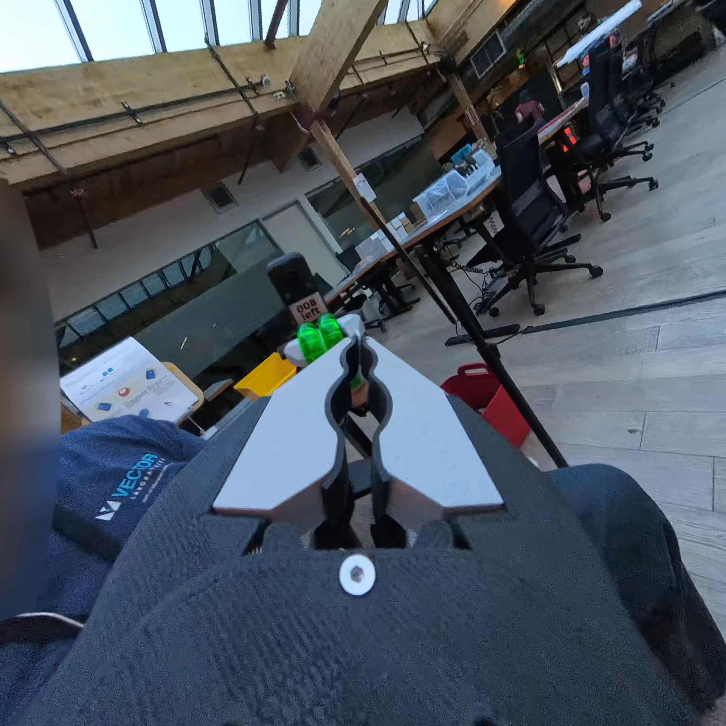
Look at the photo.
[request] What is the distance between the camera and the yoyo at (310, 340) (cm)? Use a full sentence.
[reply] The yoyo at (310, 340) lies at roughly 20 centimetres from the camera.
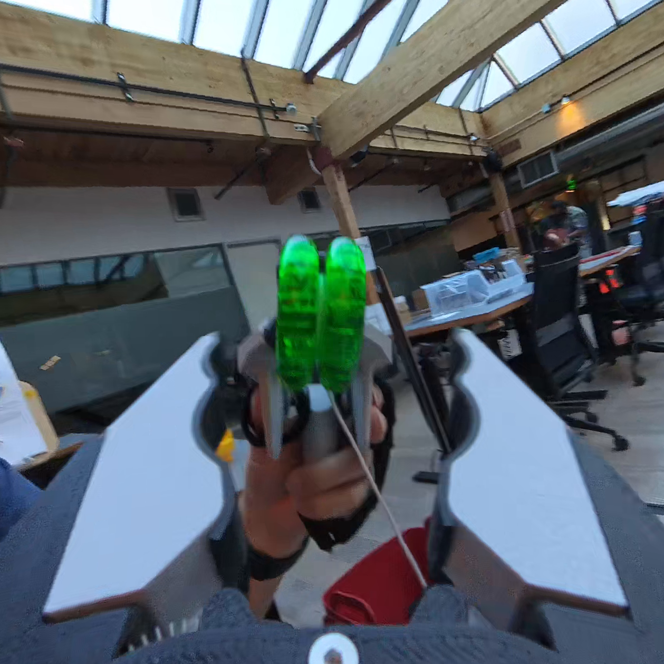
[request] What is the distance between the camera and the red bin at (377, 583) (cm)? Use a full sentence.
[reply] The red bin at (377, 583) lies at roughly 123 centimetres from the camera.
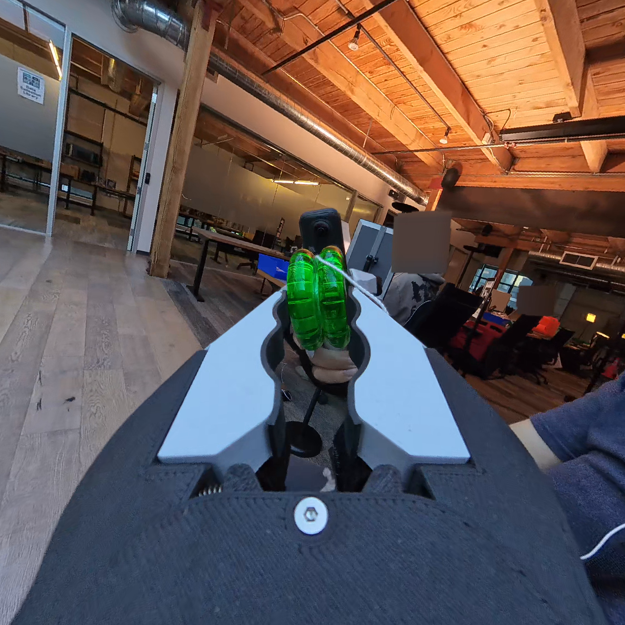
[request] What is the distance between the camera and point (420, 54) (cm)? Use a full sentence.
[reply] Point (420, 54) lies at roughly 312 centimetres from the camera.
